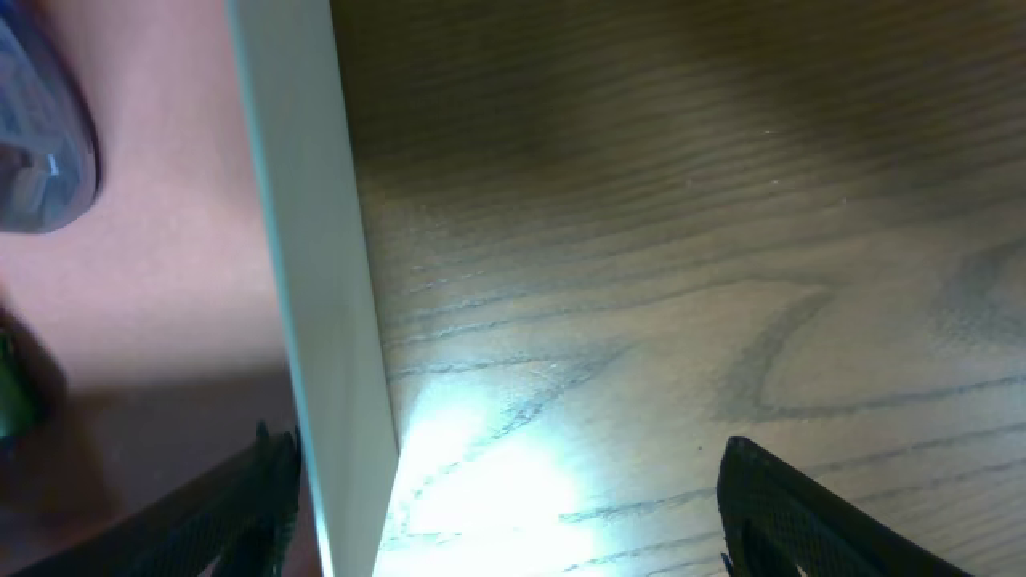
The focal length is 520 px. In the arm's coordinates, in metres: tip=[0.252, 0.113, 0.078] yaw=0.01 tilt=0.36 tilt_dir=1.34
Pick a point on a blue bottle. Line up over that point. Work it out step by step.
Blue bottle: at (48, 138)
Going straight down, the gripper lands at: (486, 363)
Gap right in the image ~ -0.124 m
Gap up in the image ~ 0.071 m
Image right, in the arm's axes = (cos(yaw), sin(yaw)) = (cos(0.01), sin(0.01)) = (1.000, 0.010)
Image up, in the arm's axes = (-sin(yaw), cos(yaw)) = (-0.010, 1.000)
Move = gap right * image right + gap up * image up = -0.124 * (1.000, 0.010) + 0.071 * (-0.010, 1.000) = (-0.125, 0.070) m
New position = tip + move = (0.252, 0.113) + (-0.125, 0.070) = (0.127, 0.183) m
Length of the move = sqrt((-0.125)**2 + 0.070**2) = 0.143 m
Lined up before moving (within 0.02 m)? 0.143 >= 0.02, so no
